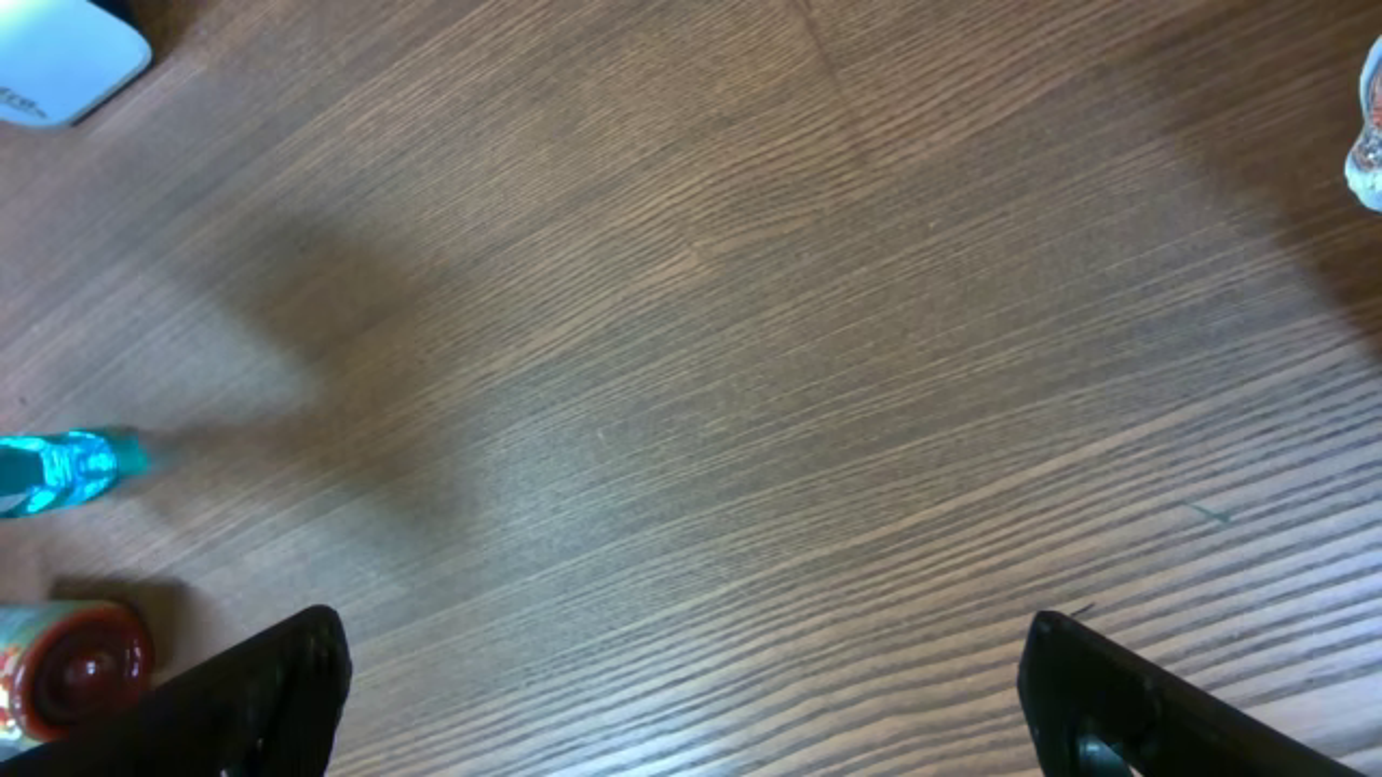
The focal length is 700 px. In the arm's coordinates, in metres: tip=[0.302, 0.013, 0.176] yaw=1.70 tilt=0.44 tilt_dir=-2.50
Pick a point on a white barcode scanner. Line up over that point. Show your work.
White barcode scanner: pixel (74, 46)
Spot straight below the gripper: (793, 455)
Offset right in the picture ≈ -0.329 m
Offset up in the picture ≈ 0.181 m
Picture right, in the arm's axes = (cos(yaw), sin(yaw)) = (cos(1.70), sin(1.70)) = (-0.129, 0.992)
Picture up, in the arm's axes = (-sin(yaw), cos(yaw)) = (-0.992, -0.129)
Move = offset right * picture right + offset up * picture up = -0.329 * (-0.129, 0.992) + 0.181 * (-0.992, -0.129) = (-0.137, -0.350) m
Goal = tip + move = (0.302, 0.013) + (-0.137, -0.350) = (0.165, -0.337) m
Distance to move = sqrt((-0.137)^2 + (-0.350)^2) = 0.376 m
Lined up already (within 0.02 m)? 0.376 >= 0.02, so no
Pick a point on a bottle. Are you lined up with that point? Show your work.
Bottle: pixel (59, 467)
Spot straight below the gripper: (793, 455)
Offset right in the picture ≈ -0.355 m
Offset up in the picture ≈ -0.017 m
Picture right, in the arm's axes = (cos(yaw), sin(yaw)) = (cos(1.70), sin(1.70)) = (-0.129, 0.992)
Picture up, in the arm's axes = (-sin(yaw), cos(yaw)) = (-0.992, -0.129)
Move = offset right * picture right + offset up * picture up = -0.355 * (-0.129, 0.992) + (-0.017) * (-0.992, -0.129) = (0.063, -0.350) m
Goal = tip + move = (0.302, 0.013) + (0.063, -0.350) = (0.365, -0.337) m
Distance to move = sqrt(0.063^2 + (-0.350)^2) = 0.356 m
Lined up (within 0.02 m)? 0.356 >= 0.02, so no
